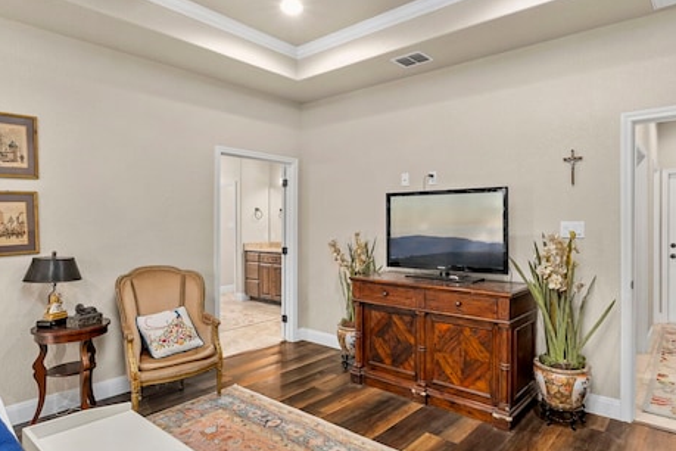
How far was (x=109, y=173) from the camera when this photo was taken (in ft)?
11.8

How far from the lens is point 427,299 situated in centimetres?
323

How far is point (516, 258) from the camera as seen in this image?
11.1 feet

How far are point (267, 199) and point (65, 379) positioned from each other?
15.4ft

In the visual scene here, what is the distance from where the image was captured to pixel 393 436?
2.78m

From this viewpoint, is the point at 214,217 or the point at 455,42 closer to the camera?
the point at 455,42

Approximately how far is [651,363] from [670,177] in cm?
267

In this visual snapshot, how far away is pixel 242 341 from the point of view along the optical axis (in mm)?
5031

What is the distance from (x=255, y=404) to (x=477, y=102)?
297cm

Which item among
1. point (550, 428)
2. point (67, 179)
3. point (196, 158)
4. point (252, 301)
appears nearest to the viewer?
point (550, 428)

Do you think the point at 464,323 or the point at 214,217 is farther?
the point at 214,217

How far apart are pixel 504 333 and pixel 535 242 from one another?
2.75 feet

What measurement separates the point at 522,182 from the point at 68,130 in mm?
3461

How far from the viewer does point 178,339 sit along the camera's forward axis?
3.44 meters

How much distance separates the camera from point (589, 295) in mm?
3018

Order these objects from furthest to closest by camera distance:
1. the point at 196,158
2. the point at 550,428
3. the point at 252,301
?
the point at 252,301, the point at 196,158, the point at 550,428

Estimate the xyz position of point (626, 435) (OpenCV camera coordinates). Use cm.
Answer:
(185, 134, 267)

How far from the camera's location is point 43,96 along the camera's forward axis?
3.28m

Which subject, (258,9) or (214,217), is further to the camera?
(214,217)

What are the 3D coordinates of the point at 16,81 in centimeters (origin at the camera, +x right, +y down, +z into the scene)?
(-218, -99, 316)

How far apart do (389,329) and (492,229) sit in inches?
44.8

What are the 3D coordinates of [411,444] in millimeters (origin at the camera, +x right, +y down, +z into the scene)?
(462, 1343, 2683)

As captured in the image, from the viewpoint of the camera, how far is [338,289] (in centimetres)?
473
